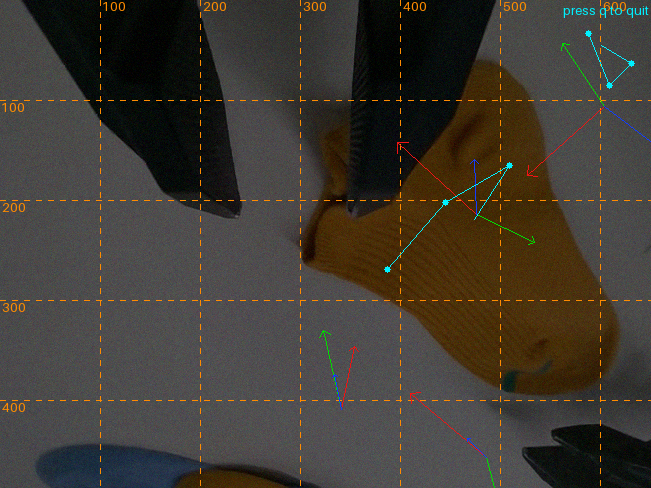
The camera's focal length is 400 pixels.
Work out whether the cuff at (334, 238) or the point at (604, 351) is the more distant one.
The point at (604, 351).
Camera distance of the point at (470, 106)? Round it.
Approx. 0.12 m.
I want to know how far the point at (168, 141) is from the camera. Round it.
Approx. 0.06 m.
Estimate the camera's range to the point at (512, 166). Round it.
Approx. 0.14 m.
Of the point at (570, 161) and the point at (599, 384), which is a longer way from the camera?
The point at (599, 384).
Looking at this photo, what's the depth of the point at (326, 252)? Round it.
Approx. 0.15 m.
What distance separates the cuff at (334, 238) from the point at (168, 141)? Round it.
Approx. 0.09 m.
